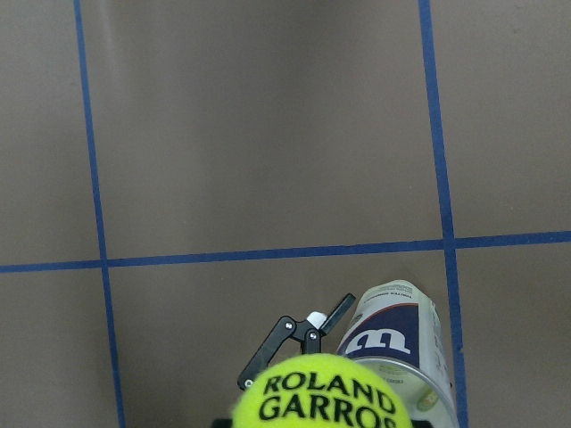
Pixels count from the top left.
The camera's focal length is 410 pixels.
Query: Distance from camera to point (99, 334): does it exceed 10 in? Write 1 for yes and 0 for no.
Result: 1
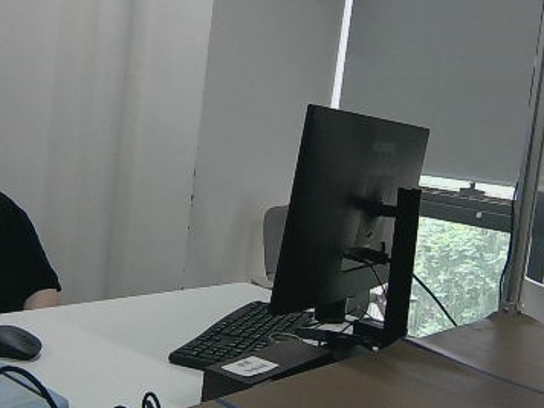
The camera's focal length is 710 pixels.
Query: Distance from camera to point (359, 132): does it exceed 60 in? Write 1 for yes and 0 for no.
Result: 0
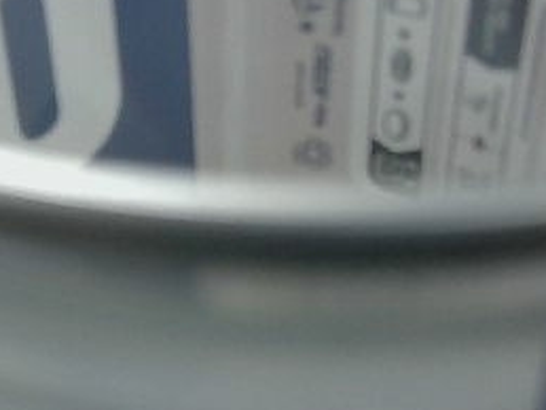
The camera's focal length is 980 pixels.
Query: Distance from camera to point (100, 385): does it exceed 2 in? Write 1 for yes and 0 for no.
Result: 1
